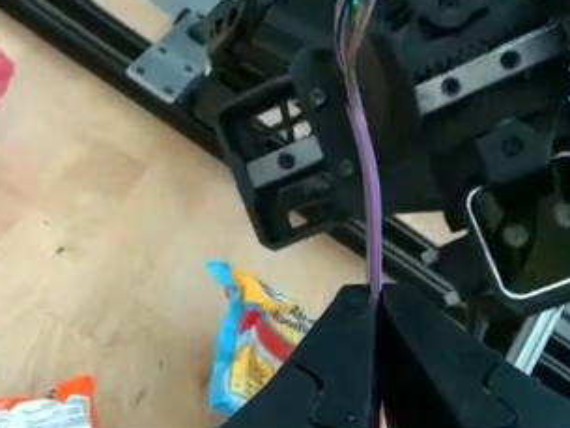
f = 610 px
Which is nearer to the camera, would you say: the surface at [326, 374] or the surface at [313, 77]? the surface at [326, 374]
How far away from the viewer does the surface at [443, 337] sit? about 3.2 inches
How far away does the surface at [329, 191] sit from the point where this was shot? about 8.5 inches
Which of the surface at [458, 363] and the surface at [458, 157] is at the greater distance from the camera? the surface at [458, 157]
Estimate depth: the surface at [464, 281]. about 8.5 inches
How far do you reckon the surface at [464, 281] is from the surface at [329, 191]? about 2.3 inches
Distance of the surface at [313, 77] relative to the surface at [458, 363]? about 5.3 inches
